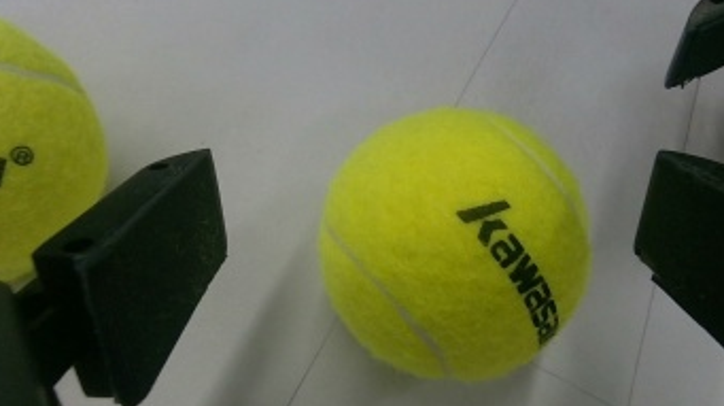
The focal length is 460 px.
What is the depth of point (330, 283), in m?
0.106
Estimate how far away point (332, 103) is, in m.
0.172
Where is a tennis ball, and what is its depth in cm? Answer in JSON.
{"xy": [455, 237], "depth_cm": 8.7}
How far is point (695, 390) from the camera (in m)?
0.149
